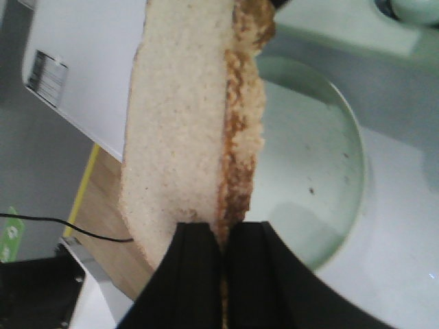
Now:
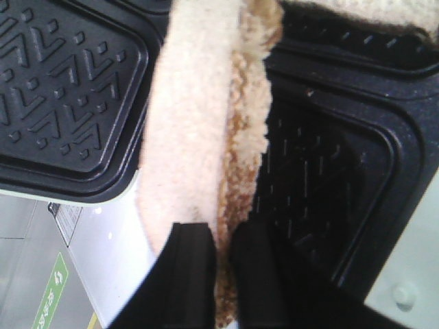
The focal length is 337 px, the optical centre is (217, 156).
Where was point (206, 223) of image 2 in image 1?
moved
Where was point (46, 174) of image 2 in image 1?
out of view
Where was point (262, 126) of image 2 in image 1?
moved
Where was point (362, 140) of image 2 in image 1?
out of view
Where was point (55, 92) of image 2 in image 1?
out of view
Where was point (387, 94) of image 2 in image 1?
out of view
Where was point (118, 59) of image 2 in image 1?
out of view
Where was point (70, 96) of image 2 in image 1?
out of view
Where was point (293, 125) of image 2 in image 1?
out of view
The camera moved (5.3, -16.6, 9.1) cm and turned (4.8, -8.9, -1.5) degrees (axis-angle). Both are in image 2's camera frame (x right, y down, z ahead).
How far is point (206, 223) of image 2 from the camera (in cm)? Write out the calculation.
Same point in image 1: it moved, so can't triangulate
Depth by eye: about 11.0 cm
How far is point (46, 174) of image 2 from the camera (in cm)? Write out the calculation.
Same point in image 1: out of view, so can't triangulate
Depth by eye: about 20.8 cm
